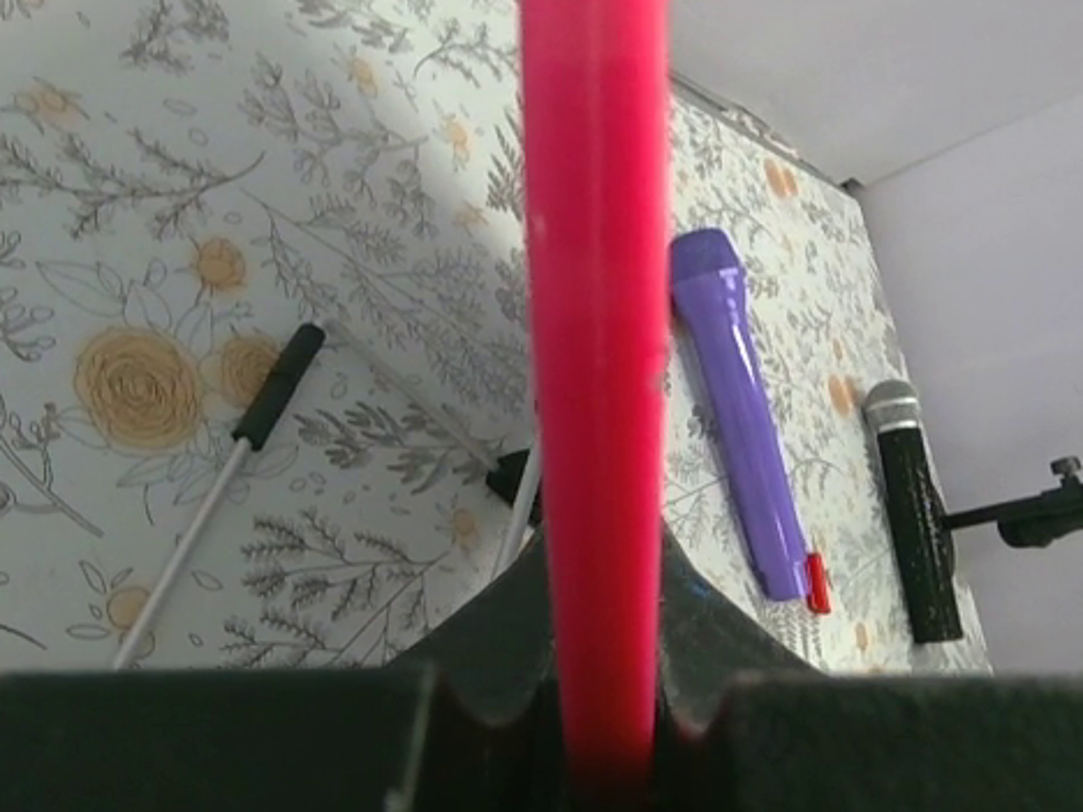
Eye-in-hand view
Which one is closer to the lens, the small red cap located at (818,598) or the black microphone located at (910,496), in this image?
small red cap
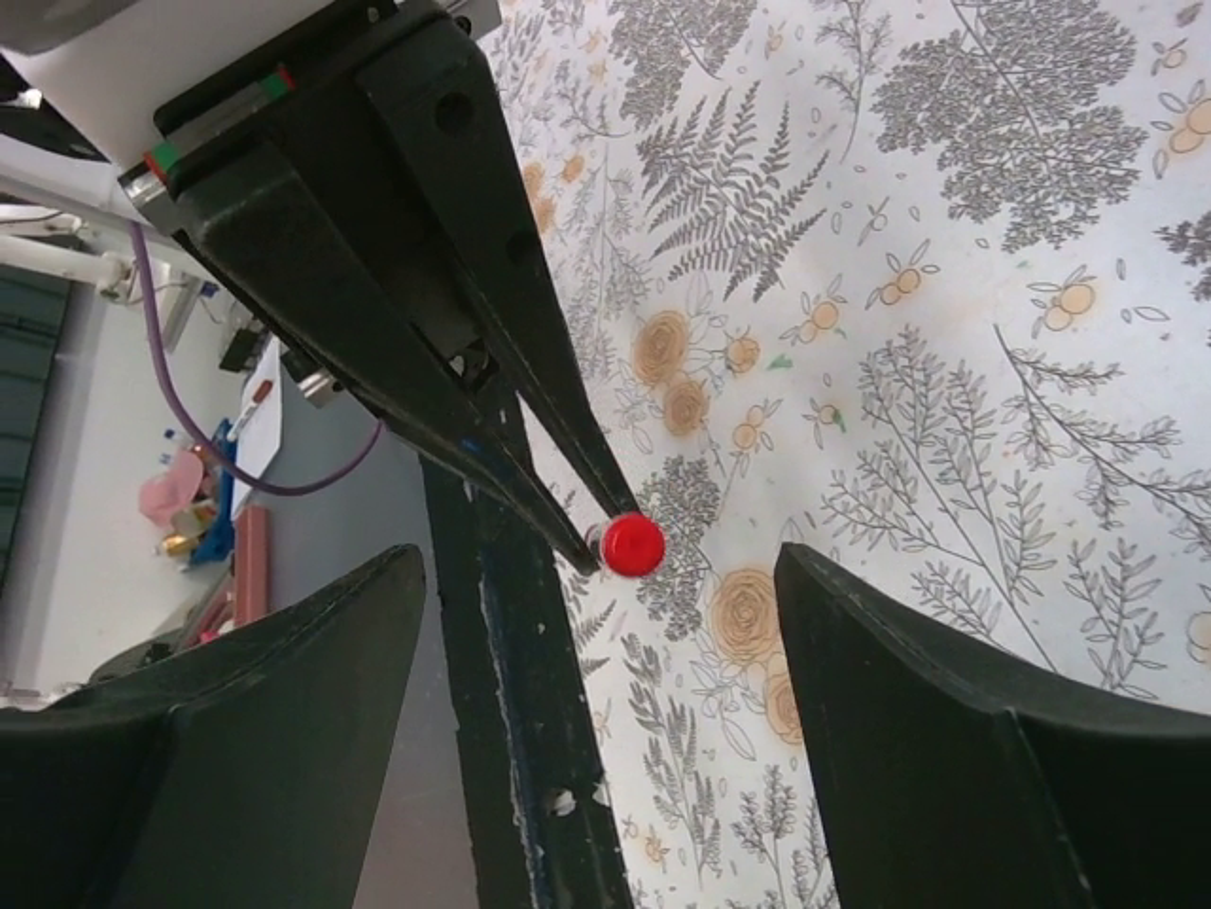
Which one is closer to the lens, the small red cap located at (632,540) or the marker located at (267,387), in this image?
small red cap
